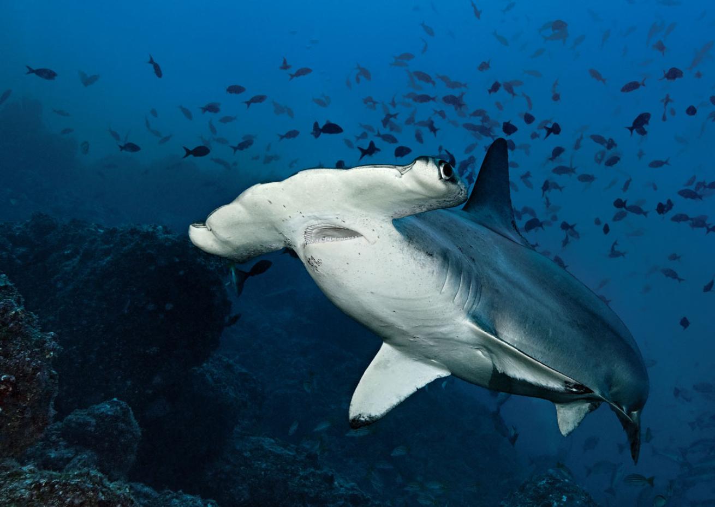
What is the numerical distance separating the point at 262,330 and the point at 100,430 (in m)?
13.3

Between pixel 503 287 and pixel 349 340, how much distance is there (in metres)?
16.8

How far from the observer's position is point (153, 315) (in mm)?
6289

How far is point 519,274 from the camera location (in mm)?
3025

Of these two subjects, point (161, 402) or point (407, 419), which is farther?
point (407, 419)

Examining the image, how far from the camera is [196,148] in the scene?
10.4m

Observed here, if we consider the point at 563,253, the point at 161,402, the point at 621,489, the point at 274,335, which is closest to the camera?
the point at 161,402

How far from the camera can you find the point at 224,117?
1989 centimetres

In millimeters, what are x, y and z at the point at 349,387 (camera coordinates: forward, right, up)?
(14945, -300, -5068)

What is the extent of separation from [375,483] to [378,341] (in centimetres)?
763

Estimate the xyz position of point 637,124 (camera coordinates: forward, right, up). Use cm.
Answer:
(1027, 730, 336)

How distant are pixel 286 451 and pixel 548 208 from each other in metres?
14.7

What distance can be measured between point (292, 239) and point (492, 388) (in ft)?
7.76

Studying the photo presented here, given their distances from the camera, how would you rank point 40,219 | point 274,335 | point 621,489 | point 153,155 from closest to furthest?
point 40,219 → point 274,335 → point 621,489 → point 153,155

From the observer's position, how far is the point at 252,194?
1953 millimetres

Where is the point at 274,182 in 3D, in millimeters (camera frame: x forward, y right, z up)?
(1849, -388, 333)

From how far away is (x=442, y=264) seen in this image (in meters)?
2.28

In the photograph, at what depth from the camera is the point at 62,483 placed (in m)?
2.08

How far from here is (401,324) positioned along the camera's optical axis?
2629mm

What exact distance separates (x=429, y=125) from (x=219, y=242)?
11874 mm

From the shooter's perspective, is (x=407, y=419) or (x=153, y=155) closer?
(x=407, y=419)

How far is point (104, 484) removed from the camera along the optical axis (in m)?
2.26

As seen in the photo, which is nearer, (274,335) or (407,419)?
(407,419)
